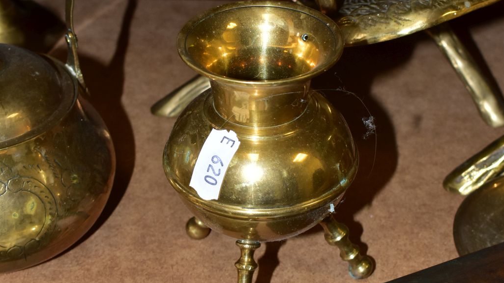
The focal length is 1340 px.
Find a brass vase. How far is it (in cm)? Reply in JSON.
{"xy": [267, 136], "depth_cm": 57.5}
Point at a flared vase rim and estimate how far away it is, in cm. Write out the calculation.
Location: (262, 5)
Opposite edges: (177, 44), (343, 42)
Apparent size = sqrt((343 - 177)**2 + (44 - 42)**2) = 166 px
Real size ~ 7.1 cm
Depth = focal length * real size / apparent size = 1340 * 7.1 / 166 = 57.3 cm
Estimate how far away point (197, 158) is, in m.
0.579
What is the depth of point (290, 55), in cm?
59.6
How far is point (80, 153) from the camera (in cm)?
63.2
